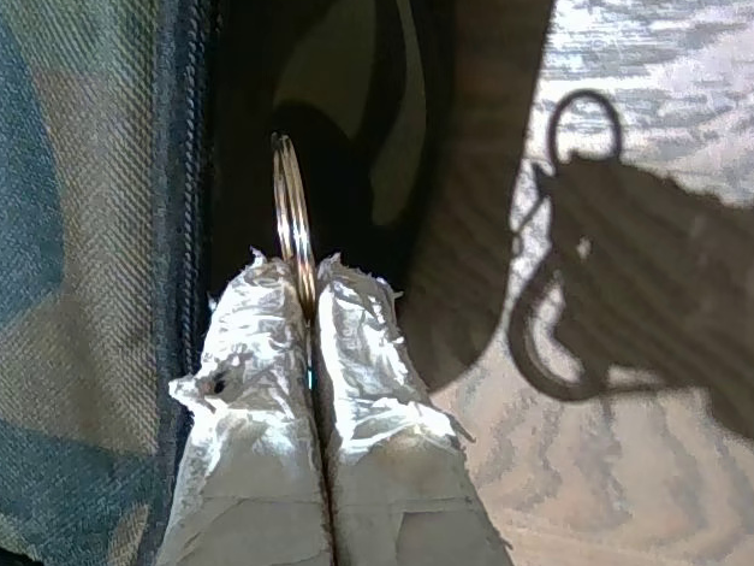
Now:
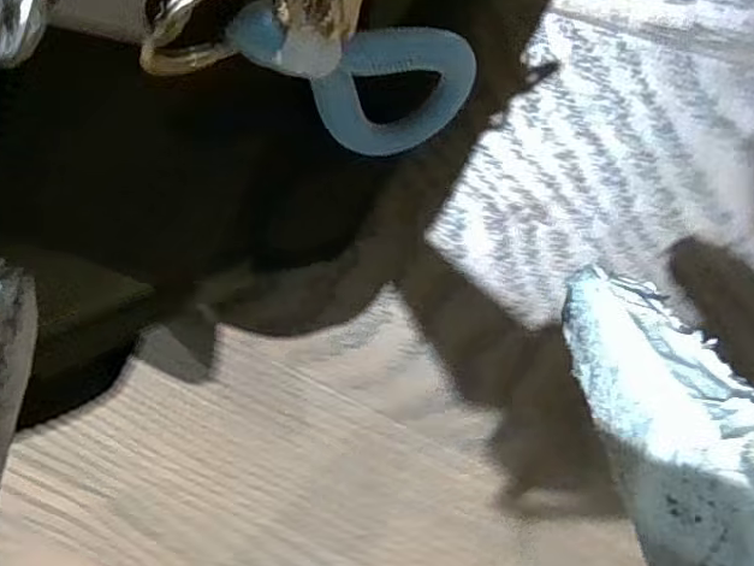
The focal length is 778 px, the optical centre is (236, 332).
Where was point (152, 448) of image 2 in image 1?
hidden
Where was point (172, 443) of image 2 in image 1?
hidden
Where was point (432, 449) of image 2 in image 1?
[492, 513]
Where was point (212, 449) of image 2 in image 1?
hidden
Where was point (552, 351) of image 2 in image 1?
hidden
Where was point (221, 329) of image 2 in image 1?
hidden
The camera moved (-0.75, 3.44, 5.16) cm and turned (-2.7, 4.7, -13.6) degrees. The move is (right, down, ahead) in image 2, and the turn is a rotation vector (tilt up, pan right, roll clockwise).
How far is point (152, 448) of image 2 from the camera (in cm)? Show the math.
Match in image 1: hidden, so can't triangulate
Estimated depth: about 30.8 cm
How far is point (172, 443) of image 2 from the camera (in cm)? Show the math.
Match in image 1: hidden, so can't triangulate
Estimated depth: about 30.1 cm
